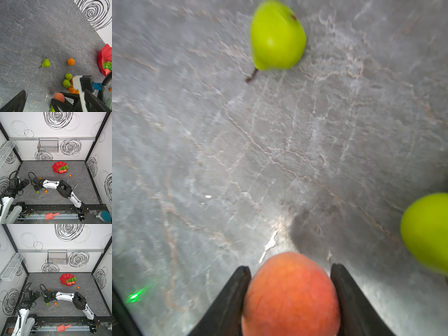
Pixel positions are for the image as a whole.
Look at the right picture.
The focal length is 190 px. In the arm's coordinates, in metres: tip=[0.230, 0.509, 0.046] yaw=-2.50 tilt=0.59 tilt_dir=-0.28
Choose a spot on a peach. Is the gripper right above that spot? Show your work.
Peach: at (290, 293)
Where the gripper would land: (287, 274)
Gap right in the picture ~ 0.011 m
Gap up in the picture ~ 0.006 m, ignoring height (the point only appears below the landing spot because of the viewpoint)
Picture right, in the arm's axes = (cos(yaw), sin(yaw)) = (cos(-2.50), sin(-2.50)) = (-0.801, -0.598)
Picture up, in the arm's axes = (-sin(yaw), cos(yaw)) = (0.598, -0.801)
Move = gap right * picture right + gap up * picture up = 0.011 * (-0.801, -0.598) + 0.006 * (0.598, -0.801) = (-0.005, -0.011) m
Target = tip + move = (0.230, 0.509) + (-0.005, -0.011) = (0.225, 0.498) m
Distance to move = sqrt((-0.005)**2 + (-0.011)**2) = 0.012 m
Lined up (within 0.02 m)? 0.012 < 0.02, so yes
